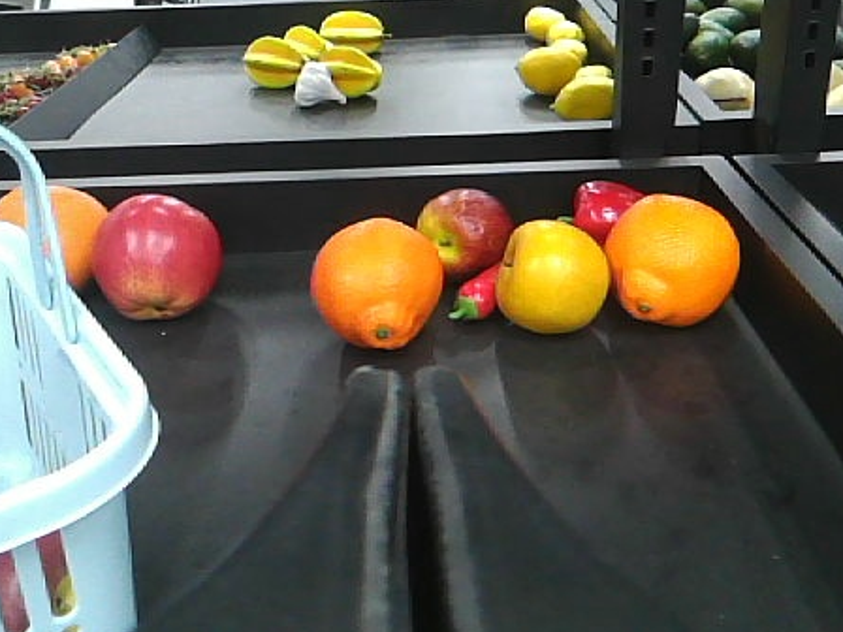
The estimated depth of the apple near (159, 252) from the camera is 70 centimeters.
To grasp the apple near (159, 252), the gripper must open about 10 centimeters.
